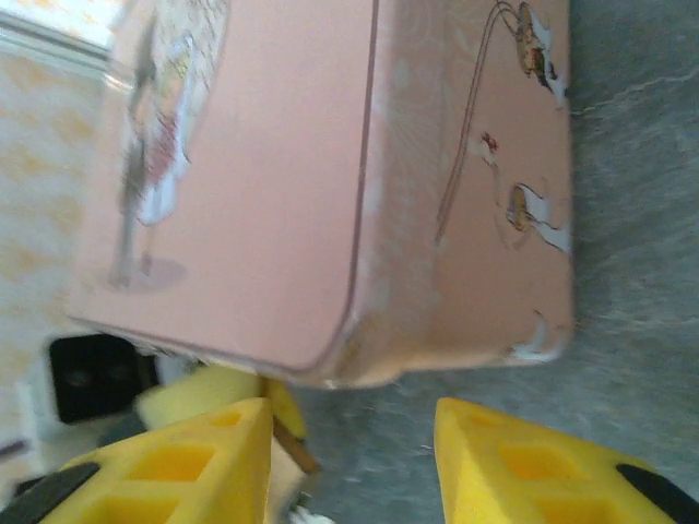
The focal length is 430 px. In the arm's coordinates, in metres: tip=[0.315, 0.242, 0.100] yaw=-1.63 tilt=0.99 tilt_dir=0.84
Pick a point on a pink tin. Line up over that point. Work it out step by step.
Pink tin: at (331, 179)
Where the gripper would land: (537, 375)
Error right in the image ≈ 0.009 m, after correcting for the viewing angle (in raw pixels, the point is left of the landing spot)
Error up in the image ≈ 0.050 m
Image right, in the arm's axes = (cos(yaw), sin(yaw)) = (cos(-1.63), sin(-1.63)) = (-0.059, -0.998)
Image up, in the arm's axes = (-sin(yaw), cos(yaw)) = (0.998, -0.059)
Move = error right × image right + error up × image up = 0.009 × (-0.059, -0.998) + 0.050 × (0.998, -0.059) = (0.049, -0.012) m
New position = tip + move = (0.315, 0.242) + (0.049, -0.012) = (0.364, 0.230) m
Distance to move = √(0.049² + (-0.012)²) = 0.050 m
Lined up already (within 0.02 m)? 0.050 ≥ 0.02, so no
